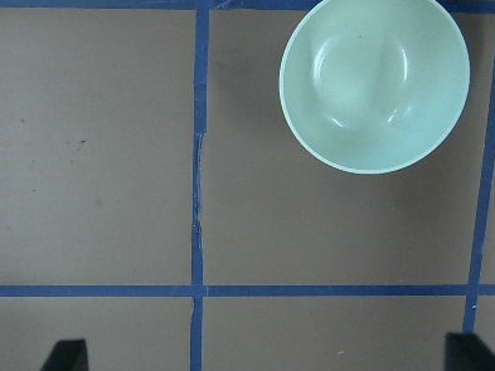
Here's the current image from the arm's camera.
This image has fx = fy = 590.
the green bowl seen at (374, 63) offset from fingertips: Right: 0.11m; up: 0.08m; forward: 0.31m
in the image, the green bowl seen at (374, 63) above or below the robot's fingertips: Above
